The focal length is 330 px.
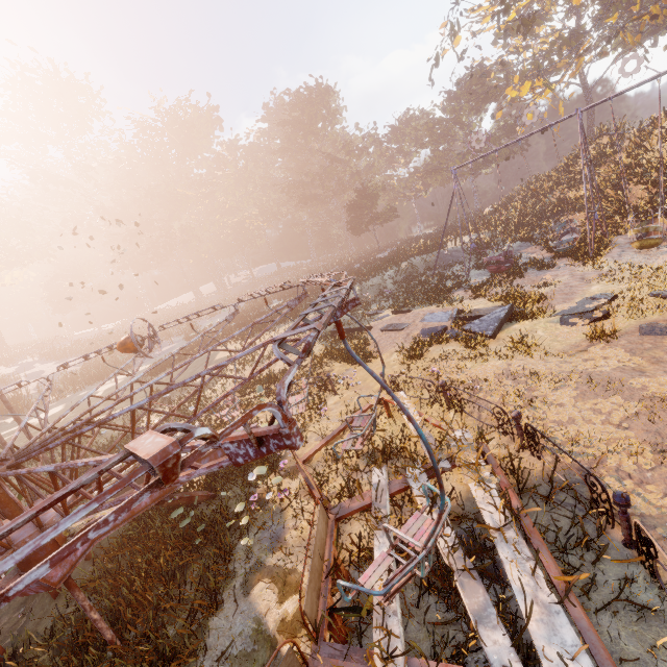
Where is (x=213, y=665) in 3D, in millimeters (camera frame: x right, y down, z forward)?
(-1482, 4086, 4105)

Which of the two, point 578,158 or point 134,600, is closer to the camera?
point 134,600

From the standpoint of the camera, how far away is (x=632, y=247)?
1523 cm

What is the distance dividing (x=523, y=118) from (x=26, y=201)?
61.8 metres

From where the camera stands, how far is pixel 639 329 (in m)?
8.36

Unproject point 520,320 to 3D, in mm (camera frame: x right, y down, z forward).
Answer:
(6381, -444, 11375)

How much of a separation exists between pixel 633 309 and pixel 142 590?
1353 centimetres

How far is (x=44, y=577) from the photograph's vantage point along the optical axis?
4086 millimetres

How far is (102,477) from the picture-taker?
9617 mm

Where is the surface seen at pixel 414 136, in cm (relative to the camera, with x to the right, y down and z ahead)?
(1408, -3444, 5816)

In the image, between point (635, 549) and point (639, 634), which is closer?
point (639, 634)

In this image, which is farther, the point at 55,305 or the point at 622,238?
the point at 55,305

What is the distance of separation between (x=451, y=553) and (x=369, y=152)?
61.2 meters

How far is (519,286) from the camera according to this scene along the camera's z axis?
50.7 ft

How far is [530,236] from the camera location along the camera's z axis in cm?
2219

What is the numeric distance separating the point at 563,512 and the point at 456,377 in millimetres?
4444

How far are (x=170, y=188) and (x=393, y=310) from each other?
49.8 meters

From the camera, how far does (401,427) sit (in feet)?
24.6

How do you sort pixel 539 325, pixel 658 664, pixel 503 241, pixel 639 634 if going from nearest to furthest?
pixel 658 664, pixel 639 634, pixel 539 325, pixel 503 241

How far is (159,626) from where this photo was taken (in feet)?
16.4

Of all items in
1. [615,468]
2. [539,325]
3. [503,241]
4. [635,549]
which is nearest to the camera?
[635,549]

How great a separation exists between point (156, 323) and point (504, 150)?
187 ft

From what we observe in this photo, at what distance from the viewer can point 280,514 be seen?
21.2ft
